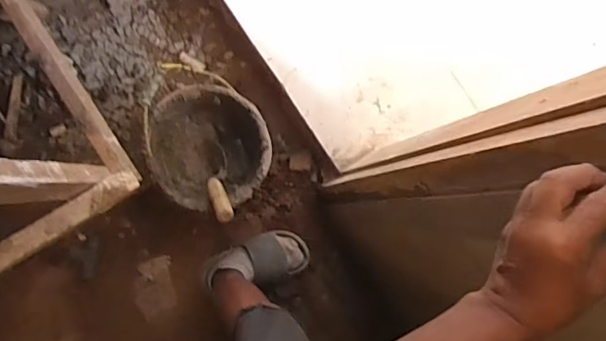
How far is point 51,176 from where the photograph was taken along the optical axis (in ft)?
2.184

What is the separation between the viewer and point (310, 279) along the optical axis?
47.64 inches

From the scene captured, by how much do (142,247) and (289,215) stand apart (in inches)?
15.04

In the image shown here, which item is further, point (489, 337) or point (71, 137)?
point (71, 137)

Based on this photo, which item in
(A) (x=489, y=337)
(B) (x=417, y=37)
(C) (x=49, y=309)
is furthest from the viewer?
(B) (x=417, y=37)

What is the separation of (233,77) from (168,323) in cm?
66.1

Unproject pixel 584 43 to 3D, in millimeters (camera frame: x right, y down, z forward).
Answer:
(714, -328, 1293)

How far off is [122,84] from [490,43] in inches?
37.19

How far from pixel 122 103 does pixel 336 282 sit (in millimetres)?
720

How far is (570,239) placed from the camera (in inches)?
14.26

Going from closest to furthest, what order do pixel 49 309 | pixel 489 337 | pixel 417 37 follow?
pixel 489 337 → pixel 49 309 → pixel 417 37

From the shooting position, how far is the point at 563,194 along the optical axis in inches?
14.75

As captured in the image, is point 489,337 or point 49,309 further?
point 49,309

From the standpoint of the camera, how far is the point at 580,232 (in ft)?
1.186

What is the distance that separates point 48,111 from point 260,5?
24.04 inches

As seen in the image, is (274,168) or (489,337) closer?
(489,337)

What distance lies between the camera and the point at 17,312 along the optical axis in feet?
3.654

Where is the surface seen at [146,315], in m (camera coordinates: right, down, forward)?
(-0.394, 0.363, 1.164)

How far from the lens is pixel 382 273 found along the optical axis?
3.966 ft

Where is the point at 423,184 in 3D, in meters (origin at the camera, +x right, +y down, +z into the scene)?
(0.171, 0.020, 0.709)

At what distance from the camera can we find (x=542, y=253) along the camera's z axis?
0.371 metres

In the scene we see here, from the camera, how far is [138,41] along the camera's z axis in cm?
122.0

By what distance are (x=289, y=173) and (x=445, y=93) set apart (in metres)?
0.431
